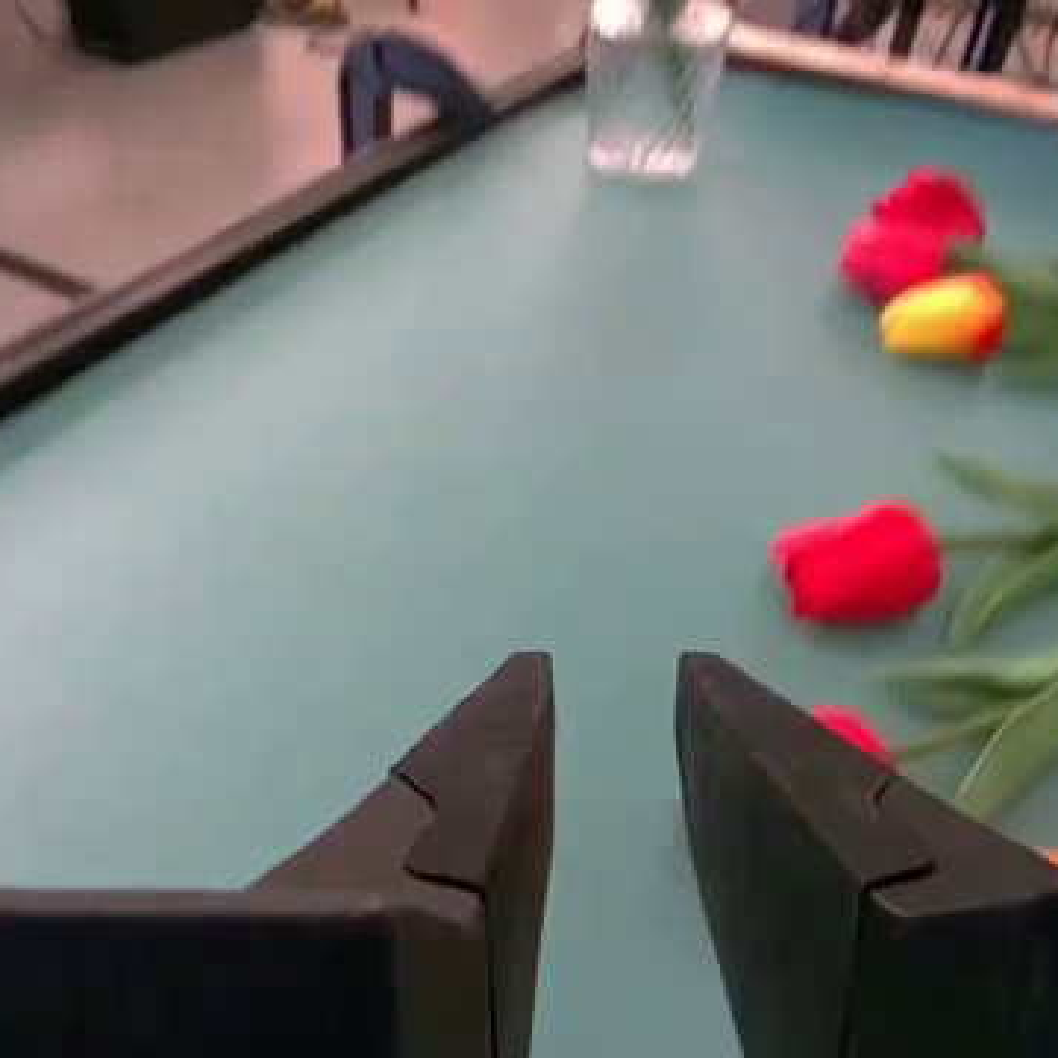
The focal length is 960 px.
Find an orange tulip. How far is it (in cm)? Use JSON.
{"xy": [947, 318], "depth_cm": 36.3}
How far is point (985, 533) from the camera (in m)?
0.30
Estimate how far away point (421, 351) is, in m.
0.37
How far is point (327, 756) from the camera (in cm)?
23.3
